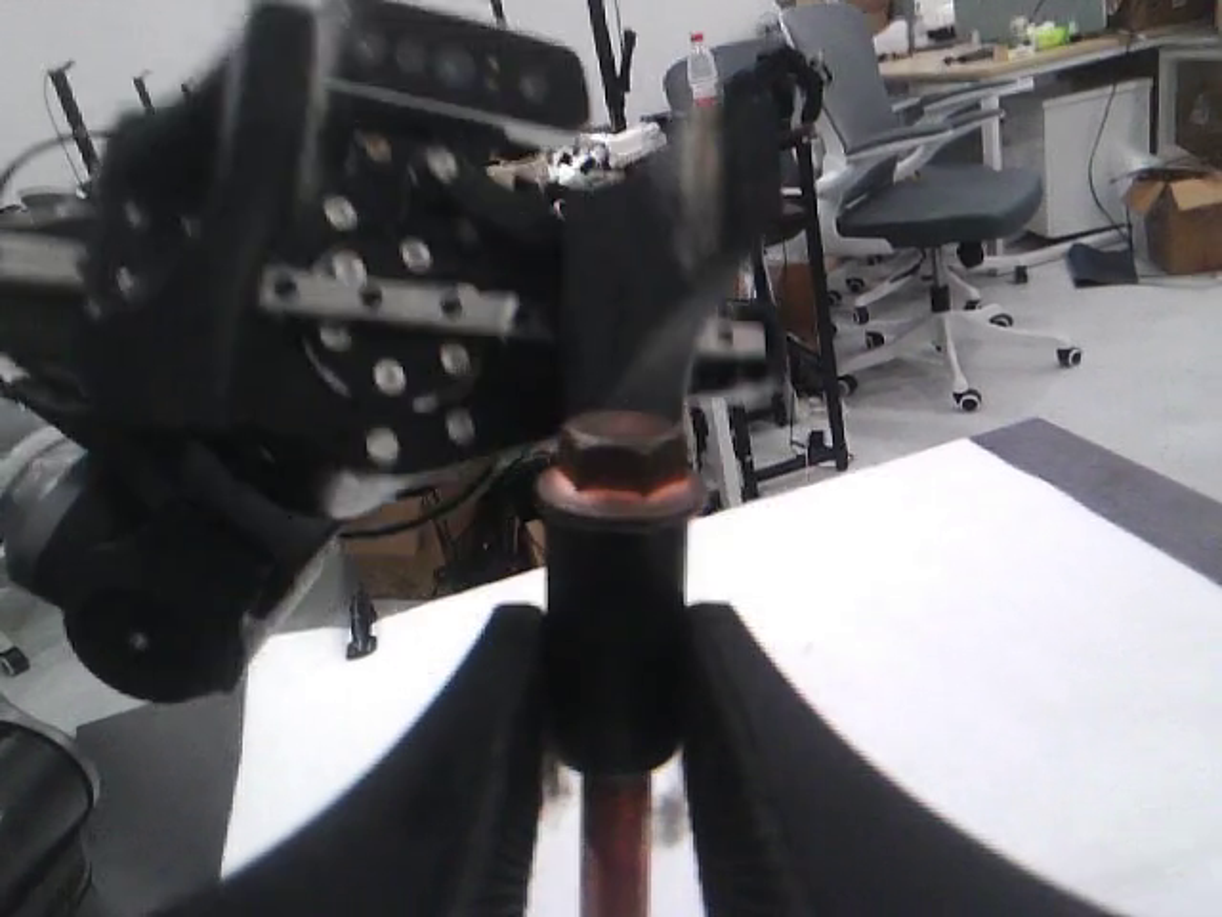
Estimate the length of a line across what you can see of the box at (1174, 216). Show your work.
Real size: about 31.8 cm
Edge pixels: (1174, 174), (1174, 274)
Size in pixels = 274 - 174 = 100 px
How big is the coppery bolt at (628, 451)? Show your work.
Real size: about 1.5 cm
Edge pixels: (561, 446), (686, 457)
Size in pixels = sqrt((686 - 561)^2 + (457 - 446)^2) = 125 px
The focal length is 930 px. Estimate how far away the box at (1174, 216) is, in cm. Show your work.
Distance from the camera = focal length * real size / size in pixels = 930 * 31.8 / 100 = 295.7 cm
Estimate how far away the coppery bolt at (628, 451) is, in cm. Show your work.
Distance from the camera = focal length * real size / size in pixels = 930 * 1.5 / 125 = 11.2 cm
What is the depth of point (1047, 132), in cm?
331.5
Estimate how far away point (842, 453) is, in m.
2.394
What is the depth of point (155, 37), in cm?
323.7
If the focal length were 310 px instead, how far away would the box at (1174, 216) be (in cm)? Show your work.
Distance from the camera = focal length * real size / size in pixels = 310 * 31.8 / 100 = 98.6 cm
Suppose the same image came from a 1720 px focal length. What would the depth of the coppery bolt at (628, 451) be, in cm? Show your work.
Distance from the camera = focal length * real size / size in pixels = 1720 * 1.5 / 125 = 20.6 cm
